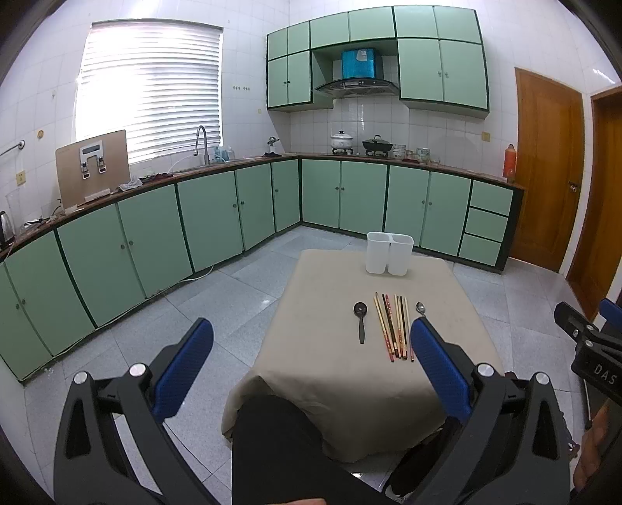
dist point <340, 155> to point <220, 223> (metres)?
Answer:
~1.325m
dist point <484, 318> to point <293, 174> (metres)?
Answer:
~2.130m
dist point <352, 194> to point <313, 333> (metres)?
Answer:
~1.859m
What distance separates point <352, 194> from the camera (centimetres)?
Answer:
~219.9cm
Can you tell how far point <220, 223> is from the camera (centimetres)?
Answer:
~171.9cm
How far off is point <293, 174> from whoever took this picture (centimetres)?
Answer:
~235.0cm
